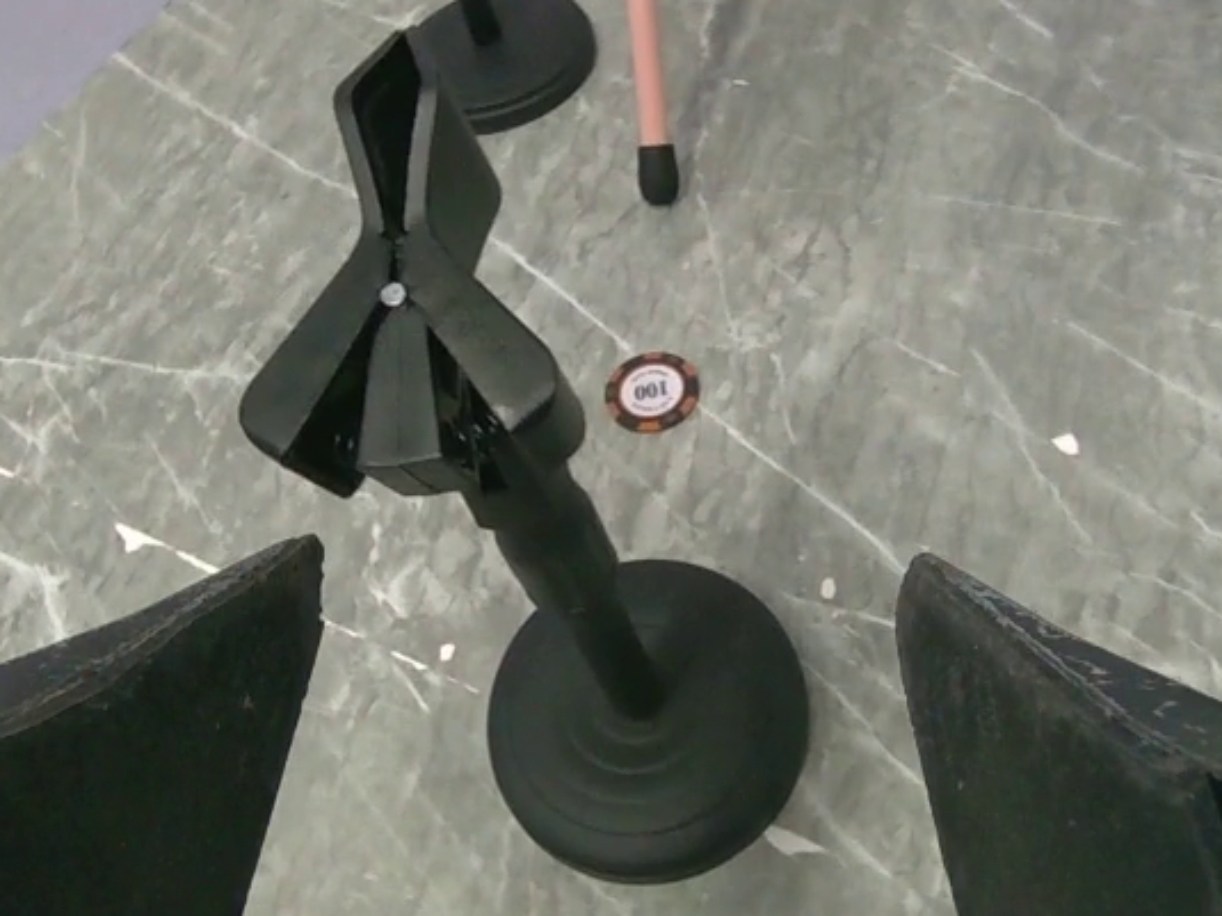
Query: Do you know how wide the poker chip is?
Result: approximately 4.0 cm
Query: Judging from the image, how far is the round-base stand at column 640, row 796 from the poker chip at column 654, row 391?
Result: approximately 16.9 cm
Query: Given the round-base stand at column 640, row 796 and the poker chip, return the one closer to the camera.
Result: the round-base stand
